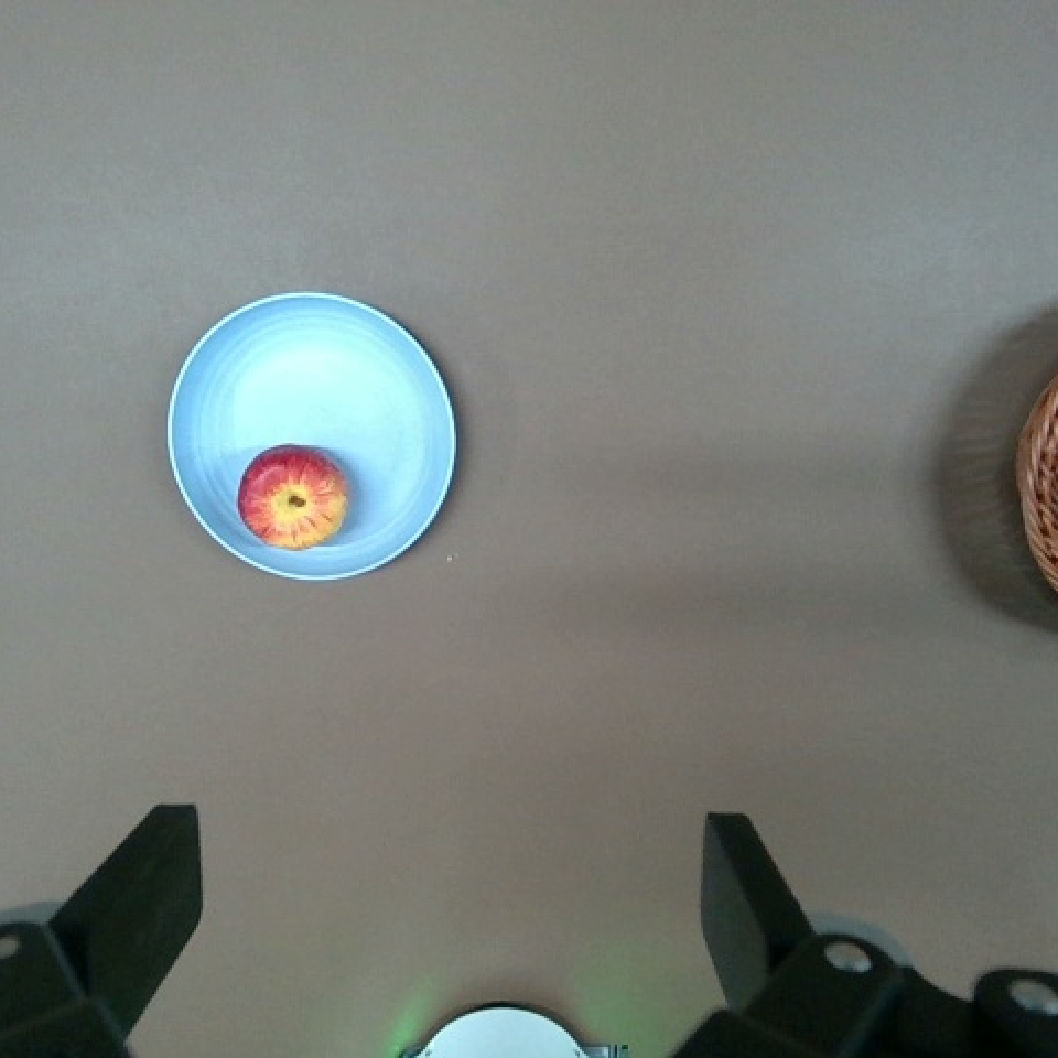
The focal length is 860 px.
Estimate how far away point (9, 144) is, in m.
0.573
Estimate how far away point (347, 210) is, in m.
0.585
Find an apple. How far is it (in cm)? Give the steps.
Position in the image: (292, 501)
Edges: (239, 498), (347, 498)
Span in the image = 347 - 239 = 108 px
True span ~ 7.0 cm
Depth = focal length * true span / span in the image = 860 * 7.0 / 108 = 55.7 cm
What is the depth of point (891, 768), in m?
0.677
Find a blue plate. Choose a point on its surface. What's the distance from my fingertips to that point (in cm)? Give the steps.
Where the fingertips would meet: at (453, 861), depth ~ 16.4 cm
Blue plate: at (296, 369), depth ~ 60.3 cm
Ahead = object depth - fingertip depth = 60.3 - 16.4 = 43.9 cm
Right of the fingertips ~ -13.9 cm
Down from the fingertips ~ -18.2 cm
Total distance = sqrt(ahead**2 + right**2 + down**2) = sqrt(43.9**2 + (-13.9)**2 + (-18.2)**2) = 49.5 cm
